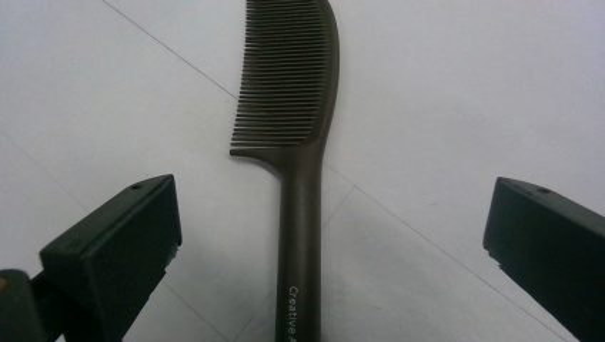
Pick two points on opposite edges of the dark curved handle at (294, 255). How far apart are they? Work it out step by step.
Physical span ≈ 1.8 cm
Endpoints: (278, 255), (320, 255)
Apparent span = 320 − 278 = 42 px
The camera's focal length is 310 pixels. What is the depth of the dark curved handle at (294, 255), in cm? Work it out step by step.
Depth = focal length × physical span ÷ apparent span = 310 × 1.8 ÷ 42 = 13.3 cm
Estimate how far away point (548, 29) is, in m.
0.171
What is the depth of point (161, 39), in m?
0.177
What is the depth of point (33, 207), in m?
0.156
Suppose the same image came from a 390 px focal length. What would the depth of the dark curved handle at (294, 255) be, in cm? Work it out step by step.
Depth = focal length × physical span ÷ apparent span = 390 × 1.8 ÷ 42 = 16.7 cm
